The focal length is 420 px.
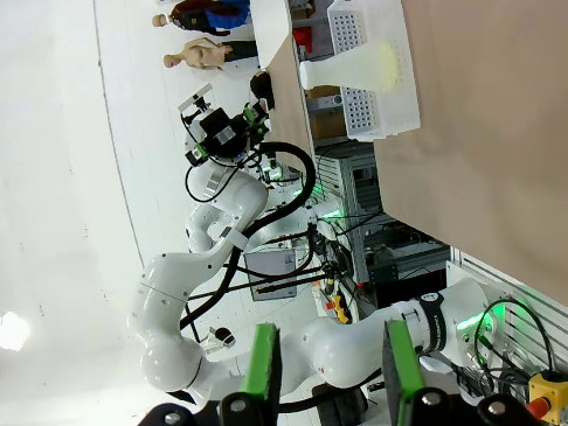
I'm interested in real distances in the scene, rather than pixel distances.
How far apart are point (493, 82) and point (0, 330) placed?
17.999 feet

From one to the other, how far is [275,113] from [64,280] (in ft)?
11.113

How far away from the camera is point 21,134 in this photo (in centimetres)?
398.0

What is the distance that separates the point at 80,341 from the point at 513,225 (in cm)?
509.9

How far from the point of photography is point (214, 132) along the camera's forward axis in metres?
0.761

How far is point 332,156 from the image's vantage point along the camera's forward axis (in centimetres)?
194.8

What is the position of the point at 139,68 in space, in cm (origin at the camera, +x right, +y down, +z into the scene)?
(-154.4, -154.8, 418.4)

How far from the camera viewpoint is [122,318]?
4608mm

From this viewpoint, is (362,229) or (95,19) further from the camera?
(95,19)

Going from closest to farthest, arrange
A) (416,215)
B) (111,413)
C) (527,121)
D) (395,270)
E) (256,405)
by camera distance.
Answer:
(256,405) → (527,121) → (416,215) → (395,270) → (111,413)

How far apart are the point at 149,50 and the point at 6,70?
5.473 feet

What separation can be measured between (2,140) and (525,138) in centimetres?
492.4

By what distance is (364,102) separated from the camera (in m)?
0.885

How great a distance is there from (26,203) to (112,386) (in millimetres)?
2186

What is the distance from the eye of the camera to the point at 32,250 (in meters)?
4.208

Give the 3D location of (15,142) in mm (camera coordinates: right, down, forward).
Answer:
(-2940, -805, 3976)

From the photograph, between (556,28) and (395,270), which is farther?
(395,270)

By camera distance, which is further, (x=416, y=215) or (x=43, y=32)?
(x=43, y=32)

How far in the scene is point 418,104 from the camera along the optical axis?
691mm

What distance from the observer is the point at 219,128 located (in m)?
0.765

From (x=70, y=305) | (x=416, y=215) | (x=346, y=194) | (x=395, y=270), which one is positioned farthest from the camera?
(x=70, y=305)

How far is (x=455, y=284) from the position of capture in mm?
866

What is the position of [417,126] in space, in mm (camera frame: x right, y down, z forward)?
(228, -152, 698)
